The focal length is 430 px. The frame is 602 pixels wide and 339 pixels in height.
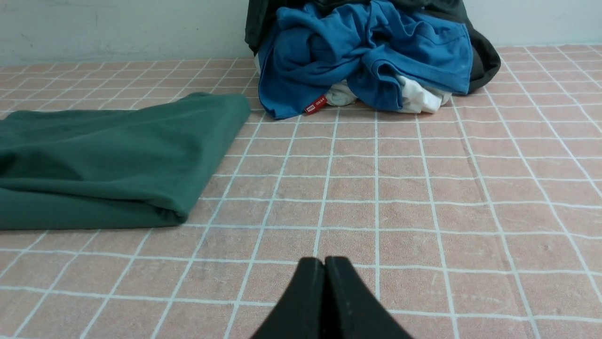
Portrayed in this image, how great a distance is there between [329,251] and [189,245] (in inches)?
4.61

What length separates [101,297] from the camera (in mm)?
314

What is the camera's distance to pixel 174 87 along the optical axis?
0.648 metres

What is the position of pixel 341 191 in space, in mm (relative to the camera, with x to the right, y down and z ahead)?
(30, 13, 405)

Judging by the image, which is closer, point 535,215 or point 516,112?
point 535,215

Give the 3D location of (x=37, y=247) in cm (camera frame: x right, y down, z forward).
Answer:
(-23.1, 6.0, 36.5)

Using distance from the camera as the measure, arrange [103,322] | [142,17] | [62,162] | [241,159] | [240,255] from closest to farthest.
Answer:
[103,322], [240,255], [62,162], [241,159], [142,17]

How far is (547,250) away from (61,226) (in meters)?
0.404

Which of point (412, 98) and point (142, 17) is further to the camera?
point (142, 17)

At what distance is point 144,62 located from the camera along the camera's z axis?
2.511 feet

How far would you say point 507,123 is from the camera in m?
0.479

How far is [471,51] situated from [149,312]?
0.424m

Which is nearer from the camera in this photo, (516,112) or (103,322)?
(103,322)

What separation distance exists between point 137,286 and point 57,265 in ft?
0.258

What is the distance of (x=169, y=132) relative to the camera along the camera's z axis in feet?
1.410

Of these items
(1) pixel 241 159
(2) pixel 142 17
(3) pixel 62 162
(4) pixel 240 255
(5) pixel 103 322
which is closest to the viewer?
(5) pixel 103 322

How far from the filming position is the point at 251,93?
606 millimetres

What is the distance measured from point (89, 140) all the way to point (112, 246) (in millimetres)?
113

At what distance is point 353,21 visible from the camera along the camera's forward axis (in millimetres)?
476

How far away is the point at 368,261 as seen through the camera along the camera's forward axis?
32.9 cm

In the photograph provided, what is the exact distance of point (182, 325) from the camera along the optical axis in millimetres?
290

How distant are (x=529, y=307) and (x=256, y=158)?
11.55 inches

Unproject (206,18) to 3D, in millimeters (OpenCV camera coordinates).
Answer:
(-177, -271, 732)
